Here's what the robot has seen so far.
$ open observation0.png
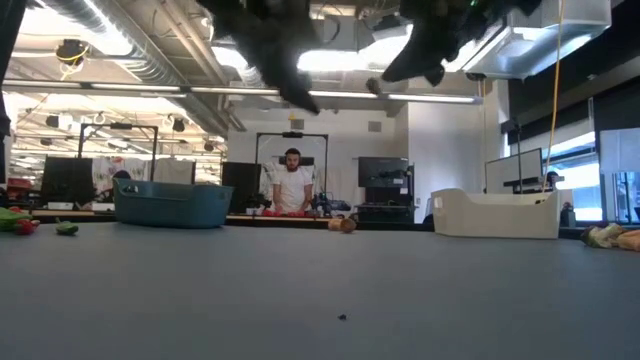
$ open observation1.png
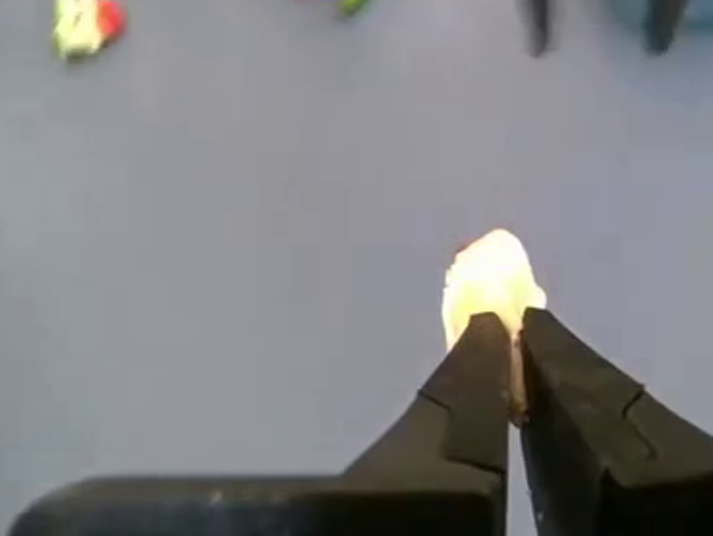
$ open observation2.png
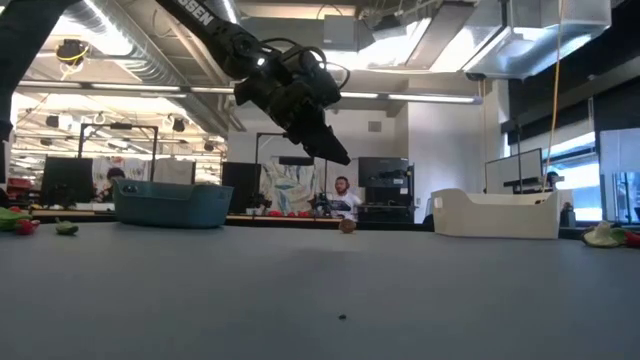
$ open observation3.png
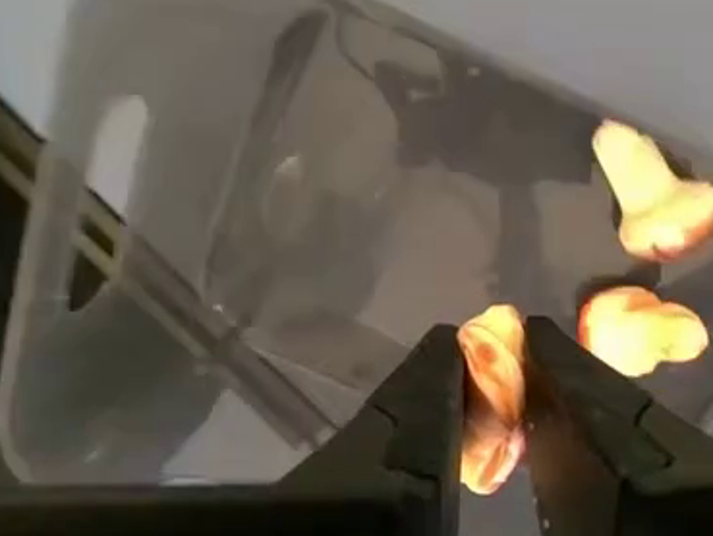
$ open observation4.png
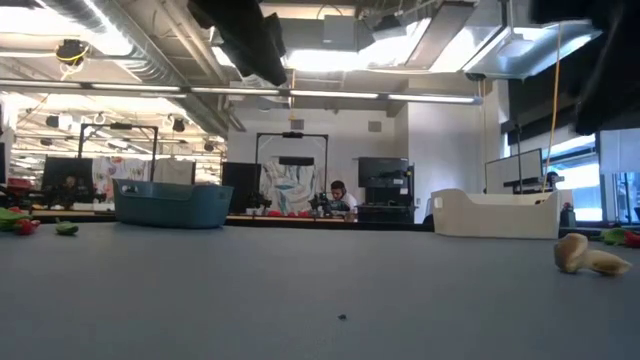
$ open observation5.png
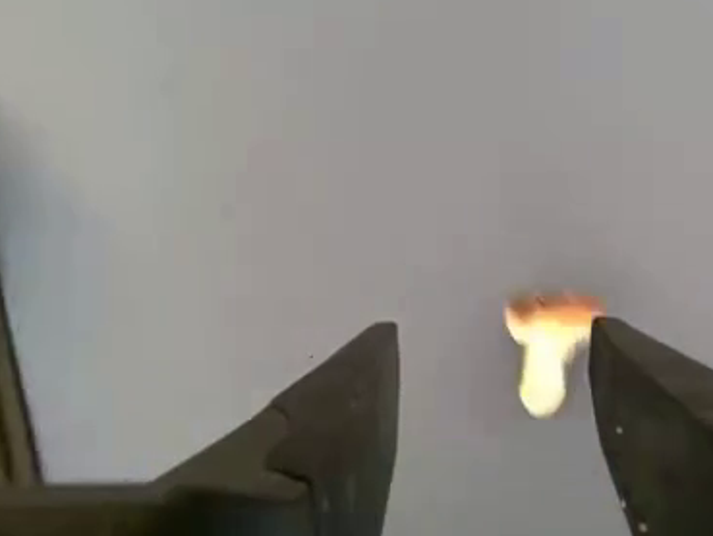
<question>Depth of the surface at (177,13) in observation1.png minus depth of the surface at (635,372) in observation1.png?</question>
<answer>by 21.7 centimeters</answer>
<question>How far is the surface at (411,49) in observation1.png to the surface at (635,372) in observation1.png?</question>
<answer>Approximately 28.1 centimeters.</answer>
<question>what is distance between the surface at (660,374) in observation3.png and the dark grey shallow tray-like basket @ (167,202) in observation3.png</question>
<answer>They're about 17.8 centimeters apart.</answer>
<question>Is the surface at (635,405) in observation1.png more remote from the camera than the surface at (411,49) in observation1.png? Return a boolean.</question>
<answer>False</answer>
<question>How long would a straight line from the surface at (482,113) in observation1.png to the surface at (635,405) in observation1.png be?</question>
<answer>They're about 37.1 centimeters apart.</answer>
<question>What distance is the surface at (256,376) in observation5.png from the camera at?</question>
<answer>It's roughly 23.6 centimeters from the lens.</answer>
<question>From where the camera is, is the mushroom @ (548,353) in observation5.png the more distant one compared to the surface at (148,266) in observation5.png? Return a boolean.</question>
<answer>False</answer>
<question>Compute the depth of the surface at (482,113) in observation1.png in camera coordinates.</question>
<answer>The camera is 41.5 centimeters from the surface at (482,113) in observation1.png.</answer>
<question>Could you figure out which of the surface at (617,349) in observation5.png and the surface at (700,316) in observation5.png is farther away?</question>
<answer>The surface at (700,316) in observation5.png is the more distant one.</answer>
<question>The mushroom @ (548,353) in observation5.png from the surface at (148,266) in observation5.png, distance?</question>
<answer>Somewhere around 16.1 centimeters.</answer>
